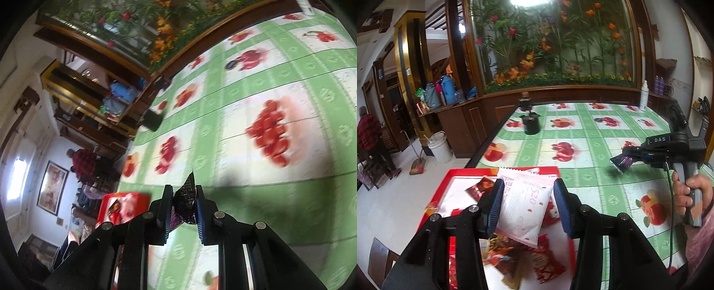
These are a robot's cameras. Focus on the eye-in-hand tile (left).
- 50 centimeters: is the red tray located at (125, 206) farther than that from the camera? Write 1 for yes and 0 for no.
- 0
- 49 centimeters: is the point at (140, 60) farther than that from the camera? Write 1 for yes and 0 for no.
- 1
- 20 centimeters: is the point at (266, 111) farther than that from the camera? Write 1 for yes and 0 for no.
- 0
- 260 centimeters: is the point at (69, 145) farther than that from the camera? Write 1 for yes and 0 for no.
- 1
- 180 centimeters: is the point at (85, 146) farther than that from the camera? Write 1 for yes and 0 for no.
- 1
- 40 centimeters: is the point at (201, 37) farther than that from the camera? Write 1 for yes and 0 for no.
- 1
